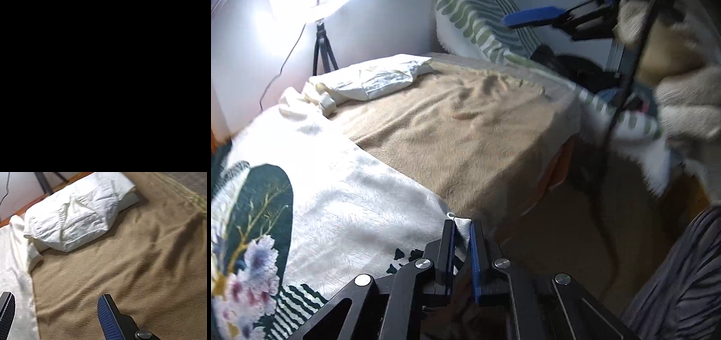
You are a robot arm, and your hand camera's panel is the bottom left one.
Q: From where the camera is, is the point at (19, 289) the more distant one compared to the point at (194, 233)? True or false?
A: True.
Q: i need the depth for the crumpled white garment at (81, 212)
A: About 389 mm.
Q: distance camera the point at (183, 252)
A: About 267 mm.
